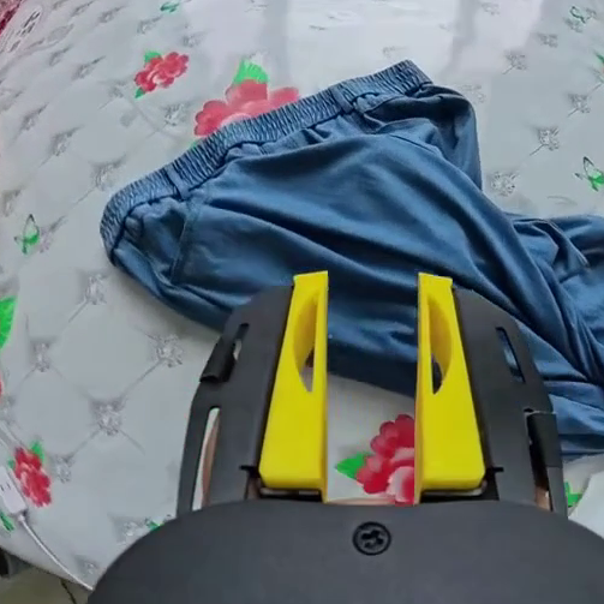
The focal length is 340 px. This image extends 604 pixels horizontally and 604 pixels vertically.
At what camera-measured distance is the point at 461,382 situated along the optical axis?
0.075 m

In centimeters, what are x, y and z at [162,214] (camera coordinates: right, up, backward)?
(-12.3, 7.2, -27.7)

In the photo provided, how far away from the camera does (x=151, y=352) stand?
12.10 inches

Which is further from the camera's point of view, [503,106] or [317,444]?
[503,106]

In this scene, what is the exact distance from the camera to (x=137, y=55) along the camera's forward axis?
0.359m

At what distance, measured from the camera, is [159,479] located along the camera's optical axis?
0.293 meters

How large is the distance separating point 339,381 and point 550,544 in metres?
0.250

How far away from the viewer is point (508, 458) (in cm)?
5.8

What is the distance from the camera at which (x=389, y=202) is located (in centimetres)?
23.7

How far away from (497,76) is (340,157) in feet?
0.883

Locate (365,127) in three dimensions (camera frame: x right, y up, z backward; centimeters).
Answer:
(5.7, 17.1, -29.8)

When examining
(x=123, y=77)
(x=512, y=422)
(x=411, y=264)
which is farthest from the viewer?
(x=123, y=77)

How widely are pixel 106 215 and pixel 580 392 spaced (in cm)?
47.6

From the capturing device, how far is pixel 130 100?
1.140ft

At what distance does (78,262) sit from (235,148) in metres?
0.207

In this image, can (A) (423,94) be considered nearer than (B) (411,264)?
No

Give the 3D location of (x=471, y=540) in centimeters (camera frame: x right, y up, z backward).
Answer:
(2.6, -4.1, -4.3)

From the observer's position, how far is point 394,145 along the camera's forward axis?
239 millimetres

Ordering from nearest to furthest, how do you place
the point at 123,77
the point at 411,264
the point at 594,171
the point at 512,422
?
the point at 512,422, the point at 411,264, the point at 594,171, the point at 123,77

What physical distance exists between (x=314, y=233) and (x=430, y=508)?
0.721ft

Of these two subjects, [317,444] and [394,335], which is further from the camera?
[394,335]

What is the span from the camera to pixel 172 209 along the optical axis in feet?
0.906

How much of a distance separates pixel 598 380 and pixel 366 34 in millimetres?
471
